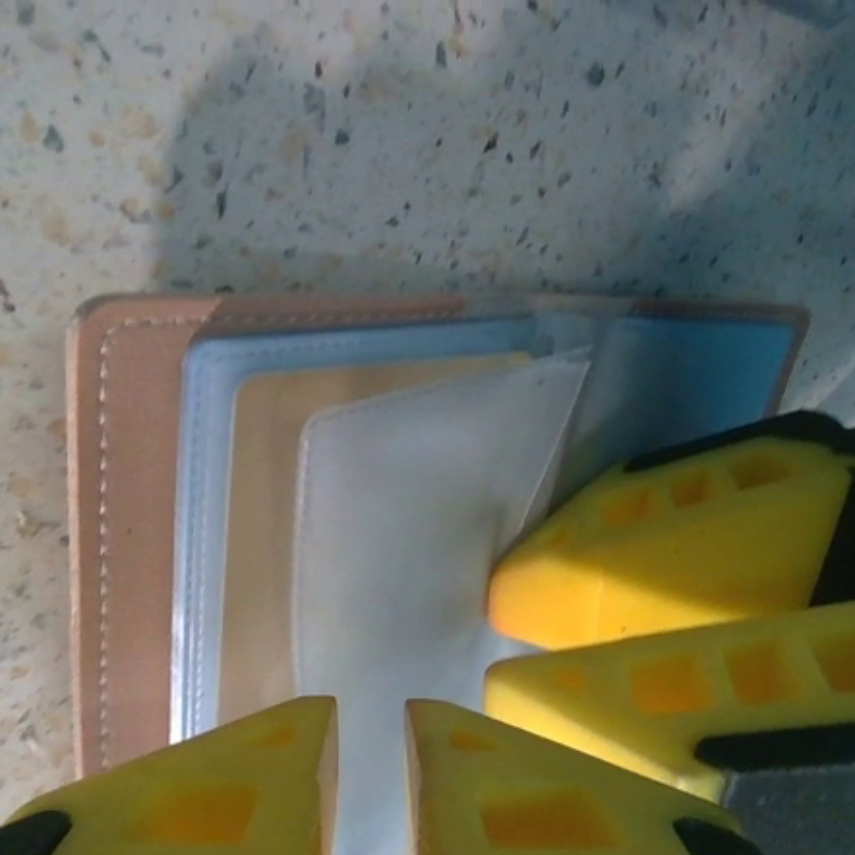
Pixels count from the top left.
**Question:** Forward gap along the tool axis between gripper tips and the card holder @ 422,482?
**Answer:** 4.3 cm

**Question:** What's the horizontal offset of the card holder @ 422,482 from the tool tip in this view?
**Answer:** Right: 0.8 cm

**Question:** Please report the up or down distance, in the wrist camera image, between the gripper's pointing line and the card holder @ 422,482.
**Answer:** Up: 1.3 cm

